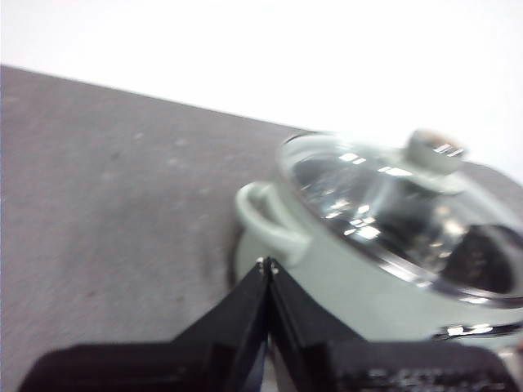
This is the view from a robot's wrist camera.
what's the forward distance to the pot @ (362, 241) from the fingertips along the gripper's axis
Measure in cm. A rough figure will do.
Around 10 cm forward.
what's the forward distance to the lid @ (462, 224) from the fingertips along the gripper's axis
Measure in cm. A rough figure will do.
Around 23 cm forward.
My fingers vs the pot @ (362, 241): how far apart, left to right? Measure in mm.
Looks like 60 mm right.
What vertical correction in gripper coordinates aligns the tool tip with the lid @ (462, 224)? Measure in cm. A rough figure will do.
It's 9 cm down in the gripper's frame.
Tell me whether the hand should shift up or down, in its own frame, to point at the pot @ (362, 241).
The gripper should go down.
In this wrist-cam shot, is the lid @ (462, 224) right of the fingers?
Yes
